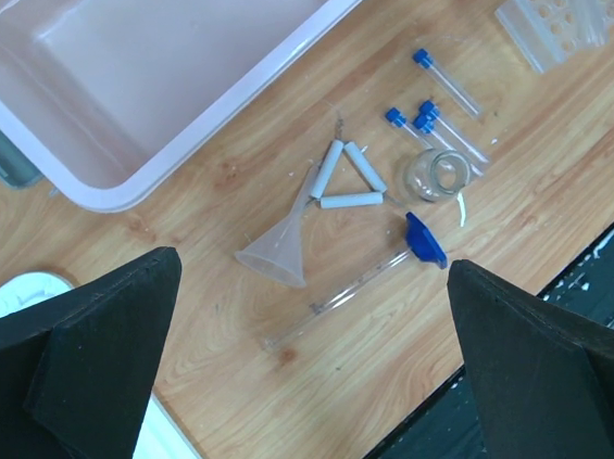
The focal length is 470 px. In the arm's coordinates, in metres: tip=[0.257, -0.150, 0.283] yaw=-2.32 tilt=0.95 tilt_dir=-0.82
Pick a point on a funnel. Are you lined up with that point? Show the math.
Funnel: pixel (272, 255)
Spot straight below the gripper: (286, 248)
Error right in the picture ≈ -0.012 m
Error up in the picture ≈ -0.005 m
Picture right, in the arm's axes = (cos(yaw), sin(yaw)) = (cos(-2.32), sin(-2.32)) = (-0.681, -0.732)
Picture up, in the arm's axes = (-sin(yaw), cos(yaw)) = (0.732, -0.681)
Move = error right * picture right + error up * picture up = -0.012 * (-0.681, -0.732) + (-0.005) * (0.732, -0.681) = (0.005, 0.012) m
Target = tip + move = (0.257, -0.150) + (0.005, 0.012) = (0.262, -0.138) m
Length of the move = sqrt(0.005^2 + 0.012^2) = 0.013 m
Lined up (within 0.02 m)? 0.013 < 0.02, so yes
